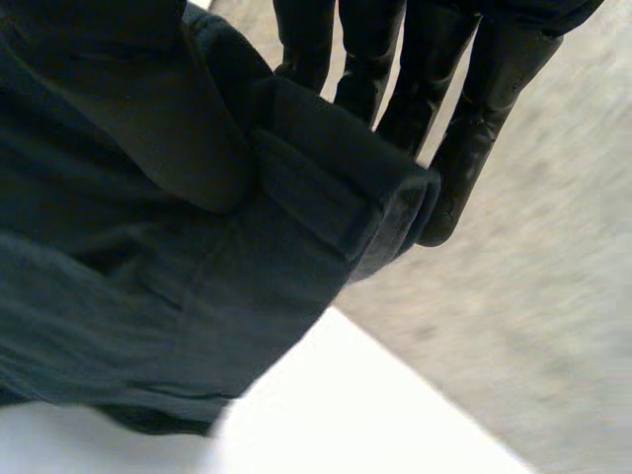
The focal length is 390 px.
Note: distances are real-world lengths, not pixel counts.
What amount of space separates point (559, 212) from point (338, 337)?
402mm

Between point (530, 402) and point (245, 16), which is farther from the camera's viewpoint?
point (245, 16)

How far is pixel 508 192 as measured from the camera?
622 millimetres

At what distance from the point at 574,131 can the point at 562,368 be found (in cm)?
36.1

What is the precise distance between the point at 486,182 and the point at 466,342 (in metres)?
0.269

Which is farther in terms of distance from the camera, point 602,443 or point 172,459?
point 602,443

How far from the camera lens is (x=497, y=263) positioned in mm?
630

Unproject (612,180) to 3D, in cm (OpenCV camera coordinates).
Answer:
(43.6, -7.8, 56.0)

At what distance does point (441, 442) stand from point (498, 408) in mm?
141

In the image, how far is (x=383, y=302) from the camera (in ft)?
2.351

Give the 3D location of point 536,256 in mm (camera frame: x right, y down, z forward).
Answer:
(350, 35, 604)

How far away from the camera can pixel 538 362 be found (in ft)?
1.982

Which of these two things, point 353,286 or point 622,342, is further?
point 353,286

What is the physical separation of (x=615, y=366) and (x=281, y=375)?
1.585 feet

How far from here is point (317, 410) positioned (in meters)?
0.499

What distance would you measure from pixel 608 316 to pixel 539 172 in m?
0.234

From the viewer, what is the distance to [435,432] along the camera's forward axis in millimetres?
572

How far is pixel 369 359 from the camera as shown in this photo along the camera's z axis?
65.8 centimetres

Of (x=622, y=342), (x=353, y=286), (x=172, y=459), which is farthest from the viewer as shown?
(x=353, y=286)

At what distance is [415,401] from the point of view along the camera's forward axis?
2.015 feet

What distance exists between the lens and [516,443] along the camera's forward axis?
61.9 centimetres

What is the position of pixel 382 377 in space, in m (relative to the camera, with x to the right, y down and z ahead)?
(0.114, 0.234, 0.630)

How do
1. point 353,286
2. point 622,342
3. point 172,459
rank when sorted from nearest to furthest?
point 172,459, point 622,342, point 353,286
